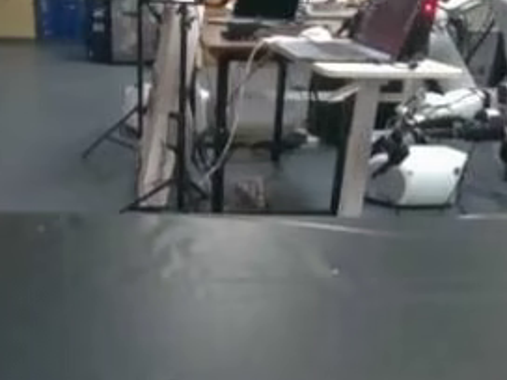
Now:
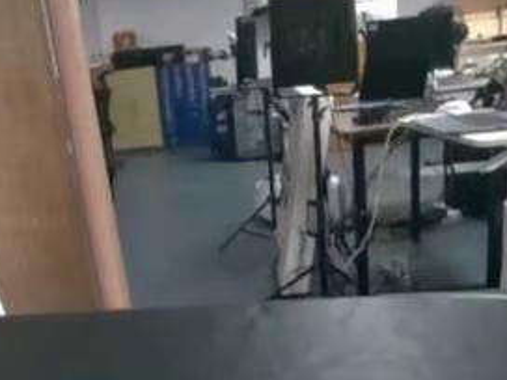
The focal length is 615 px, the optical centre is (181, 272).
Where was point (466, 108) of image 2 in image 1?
[326, 37]
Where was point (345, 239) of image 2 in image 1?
[204, 155]
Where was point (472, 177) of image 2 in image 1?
[329, 106]
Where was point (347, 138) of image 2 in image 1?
[214, 52]
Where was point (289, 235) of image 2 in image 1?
[151, 146]
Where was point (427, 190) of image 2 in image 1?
[290, 115]
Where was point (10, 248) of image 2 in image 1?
out of view
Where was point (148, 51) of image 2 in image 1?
out of view
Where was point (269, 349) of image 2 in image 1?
[65, 261]
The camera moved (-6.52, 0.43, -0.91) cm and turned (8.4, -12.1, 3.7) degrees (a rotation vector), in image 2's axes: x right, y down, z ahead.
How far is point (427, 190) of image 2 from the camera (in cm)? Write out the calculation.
Same point in image 1: (290, 115)
Lens distortion: small
With the camera's turn undone = (290, 115) rotated by (-8.4, 12.1, -3.7) degrees = (418, 191)
Shift in x = 418 - 427 = -9 px, too small to triangulate
Depth by eye ≈ 399.8 cm
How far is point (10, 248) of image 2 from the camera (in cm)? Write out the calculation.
Same point in image 1: out of view, so can't triangulate
Depth by eye ≈ 206.2 cm
